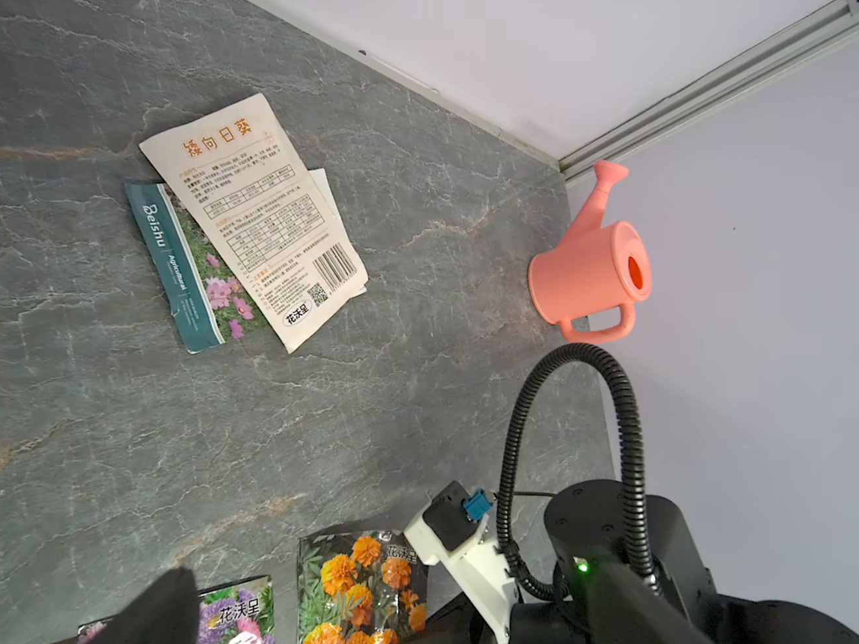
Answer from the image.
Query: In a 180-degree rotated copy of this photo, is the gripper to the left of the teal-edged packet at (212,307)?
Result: Yes
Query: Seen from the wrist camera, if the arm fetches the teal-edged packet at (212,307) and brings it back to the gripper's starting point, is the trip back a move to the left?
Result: No
